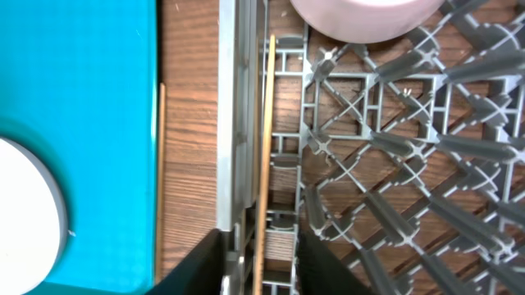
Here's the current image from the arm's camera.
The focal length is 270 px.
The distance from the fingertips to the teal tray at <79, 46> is 0.28 m.
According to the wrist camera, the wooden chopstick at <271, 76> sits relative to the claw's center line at 0.03 m up.
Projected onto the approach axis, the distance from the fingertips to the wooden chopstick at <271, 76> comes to 0.15 m.
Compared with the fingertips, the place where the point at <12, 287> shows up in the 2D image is lower.
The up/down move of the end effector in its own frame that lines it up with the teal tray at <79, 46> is 0.05 m up.
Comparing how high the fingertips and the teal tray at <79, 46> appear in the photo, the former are lower.
